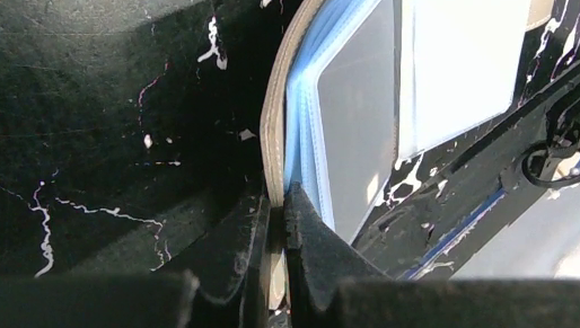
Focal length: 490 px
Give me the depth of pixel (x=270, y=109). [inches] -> I'd estimate 4.7 in.
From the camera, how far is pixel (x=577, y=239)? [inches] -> Maybe 28.0 in.
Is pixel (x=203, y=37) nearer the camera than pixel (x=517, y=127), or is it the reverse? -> Pixel (x=203, y=37) is closest.
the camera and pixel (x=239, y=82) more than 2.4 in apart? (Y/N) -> Y
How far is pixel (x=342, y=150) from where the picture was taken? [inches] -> 5.8 in, roughly.
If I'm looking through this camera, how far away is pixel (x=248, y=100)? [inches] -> Around 5.9 in.
